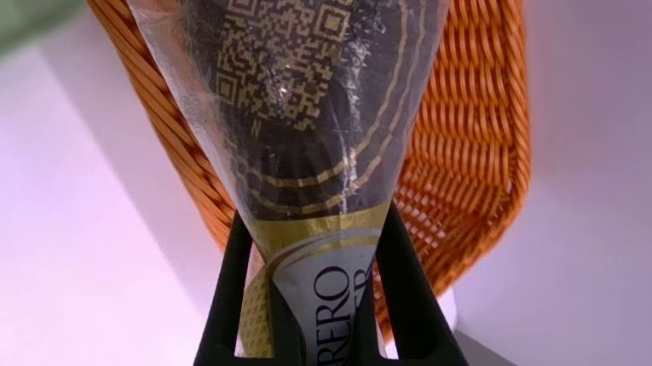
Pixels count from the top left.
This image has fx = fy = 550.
the surface at (477, 60) farther than the surface at (149, 149) by: 5.0 centimeters
the surface at (476, 179) farther than the surface at (112, 318) by: 6.9 centimeters
the surface at (455, 156) farther than the surface at (251, 9) by: 29.0 centimeters
the surface at (455, 156) / the surface at (578, 139) distance: 6.9 centimeters
the surface at (578, 139) range from camera: 34.7 centimeters
est. distance the surface at (112, 318) to the surface at (476, 179): 23.5 centimeters
straight-line distance the surface at (149, 149) to the surface at (477, 60): 19.1 centimeters
